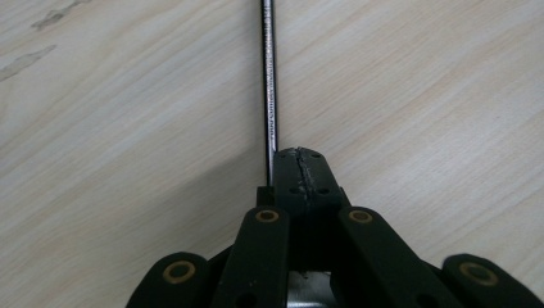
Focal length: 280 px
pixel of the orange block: Not visible.
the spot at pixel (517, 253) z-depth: 126 mm.
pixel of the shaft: (270, 90)
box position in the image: Not in view.
